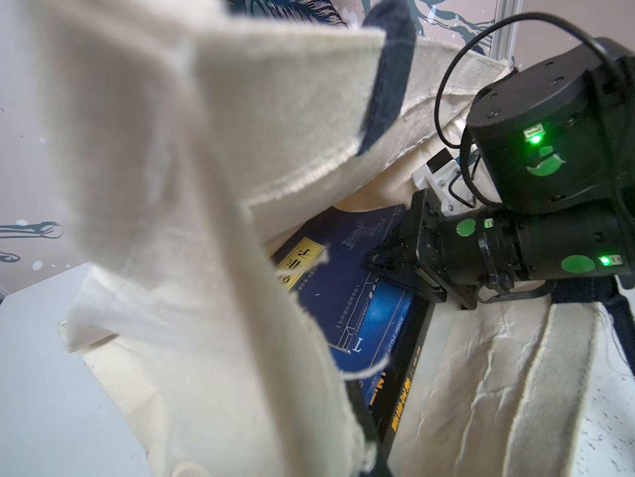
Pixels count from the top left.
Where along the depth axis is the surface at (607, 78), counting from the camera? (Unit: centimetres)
Roughly 10.7 centimetres.
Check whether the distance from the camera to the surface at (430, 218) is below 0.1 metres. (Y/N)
N
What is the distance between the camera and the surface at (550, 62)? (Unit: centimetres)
It's about 13.5 centimetres away.
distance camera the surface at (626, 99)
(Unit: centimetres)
10.7 centimetres from the camera.
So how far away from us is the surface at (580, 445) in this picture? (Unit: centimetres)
Its depth is about 18.7 centimetres.
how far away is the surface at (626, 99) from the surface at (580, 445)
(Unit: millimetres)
My estimate is 227 millimetres.
